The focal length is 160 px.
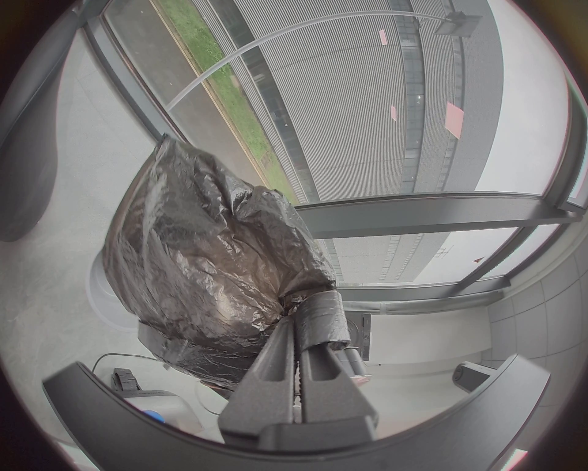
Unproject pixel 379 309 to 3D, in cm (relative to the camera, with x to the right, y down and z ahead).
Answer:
(111.9, 95.7, 181.6)

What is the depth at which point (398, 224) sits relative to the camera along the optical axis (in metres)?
0.58

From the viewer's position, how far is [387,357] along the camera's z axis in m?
1.58

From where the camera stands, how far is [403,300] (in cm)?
172.0

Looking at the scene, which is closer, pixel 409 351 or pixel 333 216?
pixel 333 216

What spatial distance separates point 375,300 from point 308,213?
5.819 ft

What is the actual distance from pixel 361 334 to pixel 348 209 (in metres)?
1.62

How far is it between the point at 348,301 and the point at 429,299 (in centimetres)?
111.6

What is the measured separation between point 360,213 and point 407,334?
2.04m

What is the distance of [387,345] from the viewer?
1632 mm

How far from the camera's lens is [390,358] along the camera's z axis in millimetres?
1562

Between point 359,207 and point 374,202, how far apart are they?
7.6 cm

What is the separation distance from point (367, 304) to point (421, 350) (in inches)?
40.69

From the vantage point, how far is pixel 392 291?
183.0cm

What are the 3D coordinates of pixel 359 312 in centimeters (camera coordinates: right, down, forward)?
(82.9, 94.7, 180.0)

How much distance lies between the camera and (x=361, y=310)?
187.3 centimetres

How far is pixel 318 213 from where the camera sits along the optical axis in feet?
2.46

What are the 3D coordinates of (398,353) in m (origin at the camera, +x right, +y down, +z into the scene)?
(1.364, 1.523, 1.552)

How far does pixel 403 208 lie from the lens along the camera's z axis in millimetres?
607
